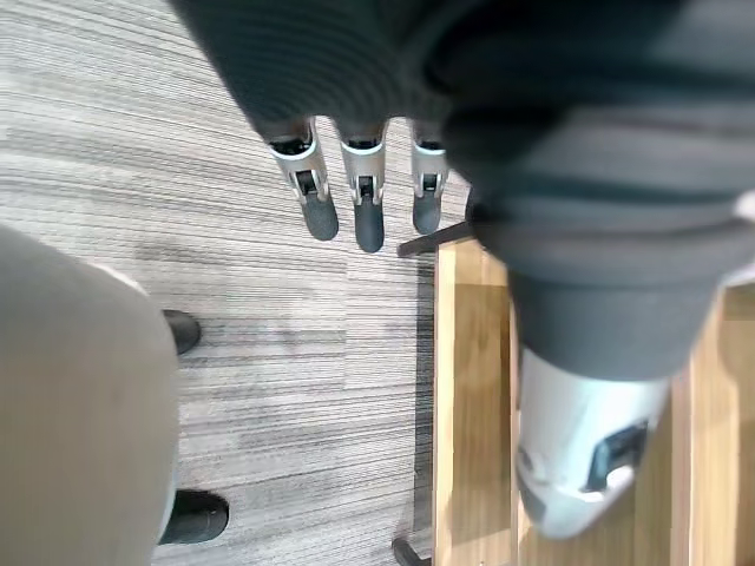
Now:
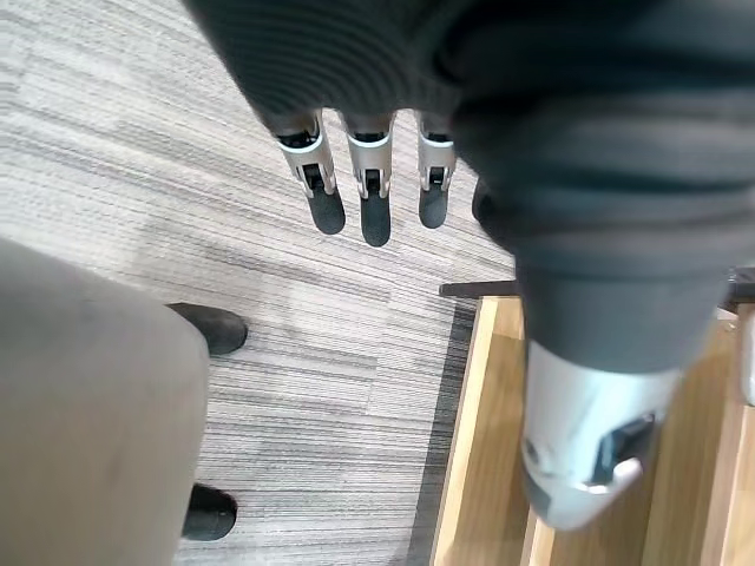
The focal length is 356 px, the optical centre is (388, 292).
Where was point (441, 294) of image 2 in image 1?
[400, 255]
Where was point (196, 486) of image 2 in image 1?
[180, 491]
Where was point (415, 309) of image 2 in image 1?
[376, 275]
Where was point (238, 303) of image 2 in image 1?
[182, 300]
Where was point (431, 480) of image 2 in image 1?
[423, 440]
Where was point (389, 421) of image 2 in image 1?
[370, 391]
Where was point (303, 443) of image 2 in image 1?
[285, 429]
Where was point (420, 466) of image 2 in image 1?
[410, 428]
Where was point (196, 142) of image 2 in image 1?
[99, 137]
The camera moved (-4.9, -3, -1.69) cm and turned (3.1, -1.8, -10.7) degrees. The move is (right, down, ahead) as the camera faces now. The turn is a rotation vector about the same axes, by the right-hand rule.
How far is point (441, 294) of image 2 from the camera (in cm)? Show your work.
Same point in image 1: (400, 255)
Lens distortion: small
With the camera's turn undone = (400, 255) rotated by (-3.1, 1.8, 10.7) degrees = (416, 278)
Parallax in x = 416 - 441 = -25 px
Pixels from centre = 416 - 388 = 28 px
Depth = (focal length * move right - pixels from centre * move ahead) / parallax = (356 * (-4.9) - 28 * (-1.69)) / (-25) = (-1744.4 - (-47.32)) / (-25) = -1697.08 / (-25) = 67.9 cm
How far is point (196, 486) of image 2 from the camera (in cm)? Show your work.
Same point in image 1: (180, 491)
Lens distortion: small
With the camera's turn undone = (180, 491) rotated by (-3.1, 1.8, 10.7) degrees = (154, 471)
Parallax in x = 154 - 196 = -42 px
Pixels from centre = 154 - 388 = -234 px
Depth = (focal length * move right - pixels from centre * move ahead) / parallax = (356 * (-4.9) - (-234) * (-1.69)) / (-42) = (-1744.4 - 395.46) / (-42) = -2139.86 / (-42) = 50.9 cm
